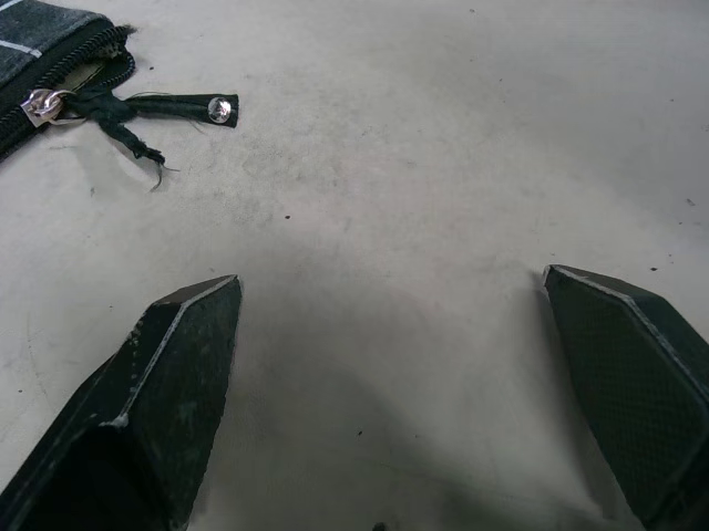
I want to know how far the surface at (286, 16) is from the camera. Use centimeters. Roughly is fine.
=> Roughly 17 centimeters
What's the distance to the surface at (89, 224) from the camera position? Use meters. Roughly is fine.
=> Roughly 0.12 meters
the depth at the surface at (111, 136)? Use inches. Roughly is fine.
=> Roughly 5 inches
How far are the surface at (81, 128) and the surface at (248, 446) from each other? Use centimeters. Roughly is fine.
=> Roughly 12 centimeters
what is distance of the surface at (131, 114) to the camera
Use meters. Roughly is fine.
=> Roughly 0.14 meters
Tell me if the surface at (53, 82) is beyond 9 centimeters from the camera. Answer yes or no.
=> Yes
